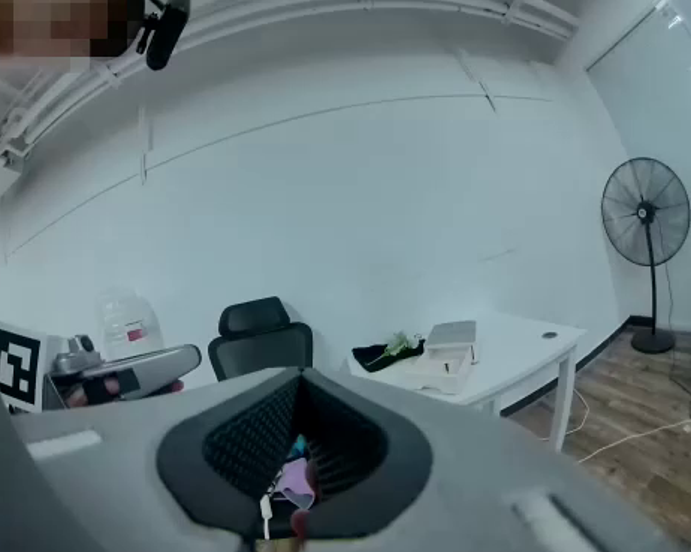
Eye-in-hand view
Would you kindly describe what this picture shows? This is a wide-angle view from a gripper-mounted camera of a pale-walled room with office furniture and a wood-look floor, with grey and black gripper parts in the foreground.
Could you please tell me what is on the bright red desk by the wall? The desk is actually white, and it holds a black item, something green and leafy, and a pale box-like object.
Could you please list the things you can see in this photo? I can see a standing fan, a desk with some items on it, an office chair, a large clear bottle, a black-and-white marker and parts of a gripper.
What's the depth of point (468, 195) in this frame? Roughly 122.4 cm
